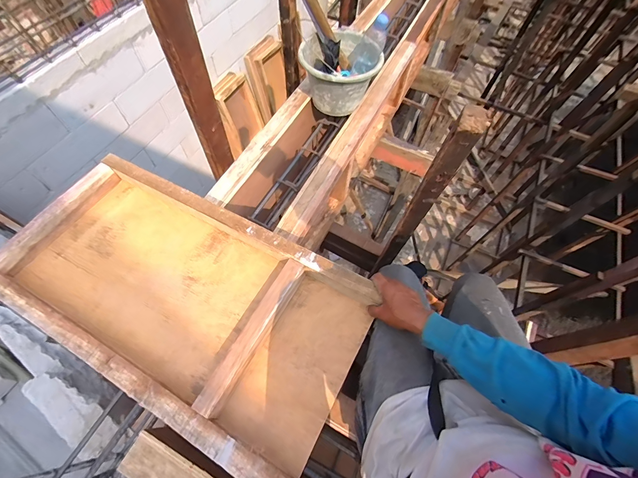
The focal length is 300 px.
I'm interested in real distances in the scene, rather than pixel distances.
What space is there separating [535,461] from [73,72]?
2251 mm

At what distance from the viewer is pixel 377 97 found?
1.028 meters

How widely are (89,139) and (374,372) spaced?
2072 millimetres

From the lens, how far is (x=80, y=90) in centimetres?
161.9

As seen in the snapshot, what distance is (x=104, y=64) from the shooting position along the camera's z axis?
1.682m

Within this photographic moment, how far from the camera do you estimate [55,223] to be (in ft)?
2.374

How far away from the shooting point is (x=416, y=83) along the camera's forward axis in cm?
174.4

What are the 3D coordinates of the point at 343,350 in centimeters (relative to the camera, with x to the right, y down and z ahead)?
(5.1, 22.9, 61.8)

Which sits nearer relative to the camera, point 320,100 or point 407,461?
point 407,461

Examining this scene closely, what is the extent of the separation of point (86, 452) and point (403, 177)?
91.70 inches

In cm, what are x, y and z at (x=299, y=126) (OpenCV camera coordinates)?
(-6.6, -38.2, 102.4)

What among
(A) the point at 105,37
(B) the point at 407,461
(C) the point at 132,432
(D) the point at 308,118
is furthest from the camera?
(A) the point at 105,37

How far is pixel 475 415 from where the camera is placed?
0.482 metres

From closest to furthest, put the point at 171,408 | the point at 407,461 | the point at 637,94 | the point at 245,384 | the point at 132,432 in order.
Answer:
the point at 407,461, the point at 171,408, the point at 245,384, the point at 132,432, the point at 637,94

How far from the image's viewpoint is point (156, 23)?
641mm

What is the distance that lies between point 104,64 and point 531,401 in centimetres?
229.3

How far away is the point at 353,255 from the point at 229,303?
628 millimetres

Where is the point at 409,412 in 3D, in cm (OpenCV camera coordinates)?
(15.1, 28.7, 49.8)

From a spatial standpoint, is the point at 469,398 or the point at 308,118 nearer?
the point at 469,398

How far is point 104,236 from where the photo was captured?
2.453ft

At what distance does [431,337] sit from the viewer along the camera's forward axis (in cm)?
50.3

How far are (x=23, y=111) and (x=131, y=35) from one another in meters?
0.704

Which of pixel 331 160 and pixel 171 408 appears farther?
pixel 331 160
